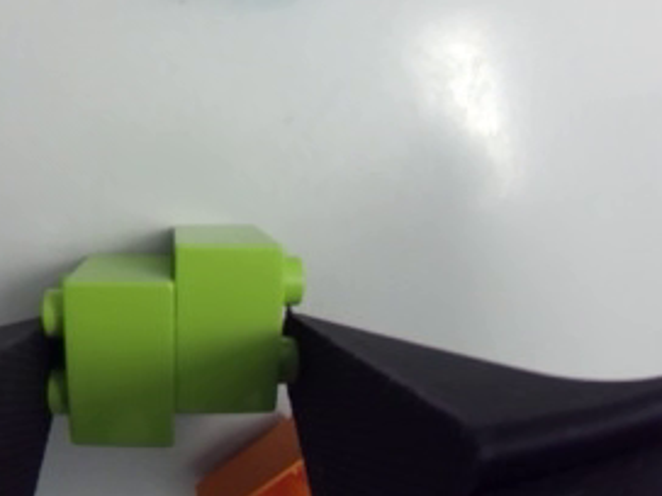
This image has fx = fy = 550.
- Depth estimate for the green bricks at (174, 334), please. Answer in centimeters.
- 9.1 centimeters
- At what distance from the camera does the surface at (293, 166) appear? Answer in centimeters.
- 12.7 centimeters
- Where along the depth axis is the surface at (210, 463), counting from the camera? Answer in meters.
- 0.130 meters
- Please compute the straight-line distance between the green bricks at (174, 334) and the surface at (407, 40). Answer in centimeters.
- 9.2 centimeters
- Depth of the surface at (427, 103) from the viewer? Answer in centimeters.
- 13.6 centimeters
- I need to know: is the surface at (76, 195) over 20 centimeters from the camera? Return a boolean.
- false
